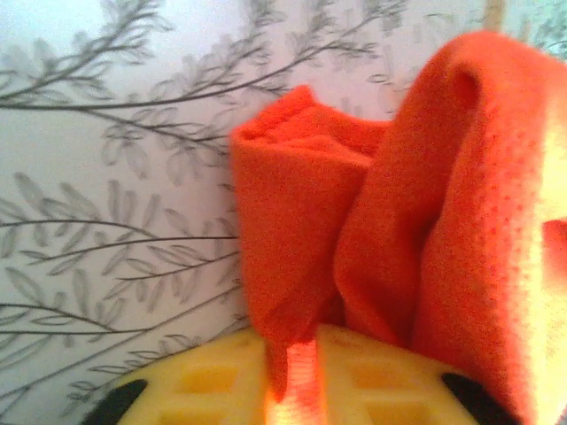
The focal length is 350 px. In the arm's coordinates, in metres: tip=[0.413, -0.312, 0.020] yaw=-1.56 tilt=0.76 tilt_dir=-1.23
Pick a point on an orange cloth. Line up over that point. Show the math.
Orange cloth: pixel (301, 266)
Spot straight below the gripper: (293, 339)
Offset right in the image ≈ -0.005 m (measured in the arm's xy plane; from this camera angle, the point appears right of the landing spot)
Offset up in the image ≈ 0.024 m
Image right, in the arm's axes = (cos(yaw), sin(yaw)) = (cos(-1.56), sin(-1.56)) = (0.011, -1.000)
Image up, in the arm's axes = (-sin(yaw), cos(yaw)) = (1.000, 0.011)
Move = offset right × image right + offset up × image up = -0.005 × (0.011, -1.000) + 0.024 × (1.000, 0.011) = (0.024, 0.005) m
New position = tip + move = (0.413, -0.312) + (0.024, 0.005) = (0.437, -0.307) m
Length of the move = √(0.024² + 0.005²) = 0.025 m
Already lined up (within 0.02 m)? 0.025 ≥ 0.02, so no
